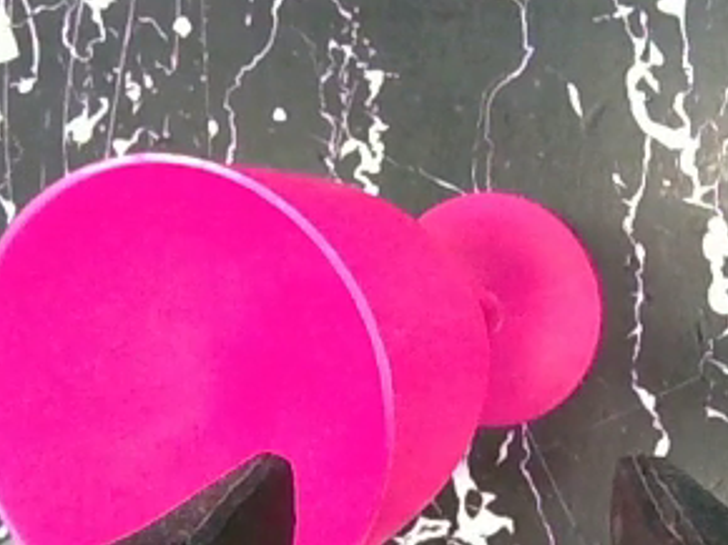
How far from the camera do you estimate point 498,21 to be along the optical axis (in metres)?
0.31

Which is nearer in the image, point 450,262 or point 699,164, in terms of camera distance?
point 450,262

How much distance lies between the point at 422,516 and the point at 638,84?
155 millimetres

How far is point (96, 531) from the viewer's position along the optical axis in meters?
0.19

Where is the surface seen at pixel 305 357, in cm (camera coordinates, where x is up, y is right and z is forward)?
(-2.1, -1.4, 23.9)

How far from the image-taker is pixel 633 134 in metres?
0.29

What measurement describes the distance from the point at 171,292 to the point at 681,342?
0.15m

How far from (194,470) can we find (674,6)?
18.6 cm

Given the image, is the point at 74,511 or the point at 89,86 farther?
the point at 89,86

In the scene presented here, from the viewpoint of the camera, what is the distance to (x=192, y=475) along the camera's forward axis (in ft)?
0.71

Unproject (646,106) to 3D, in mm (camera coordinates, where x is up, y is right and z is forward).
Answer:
(49, 83, 288)

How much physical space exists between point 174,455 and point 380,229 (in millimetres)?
75

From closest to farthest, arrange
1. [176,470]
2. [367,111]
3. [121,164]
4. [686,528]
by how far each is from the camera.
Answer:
[686,528] < [121,164] < [176,470] < [367,111]

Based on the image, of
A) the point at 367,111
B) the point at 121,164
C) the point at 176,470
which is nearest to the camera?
the point at 121,164

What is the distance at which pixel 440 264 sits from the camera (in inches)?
7.58

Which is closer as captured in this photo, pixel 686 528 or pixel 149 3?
pixel 686 528

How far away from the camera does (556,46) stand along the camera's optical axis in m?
0.30

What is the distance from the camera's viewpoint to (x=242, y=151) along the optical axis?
351 millimetres

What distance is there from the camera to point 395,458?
0.492 feet

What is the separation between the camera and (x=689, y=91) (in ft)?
0.93

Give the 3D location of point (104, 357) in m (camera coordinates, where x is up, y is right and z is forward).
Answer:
(-0.017, -0.051, 0.204)

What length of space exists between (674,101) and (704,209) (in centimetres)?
3.3
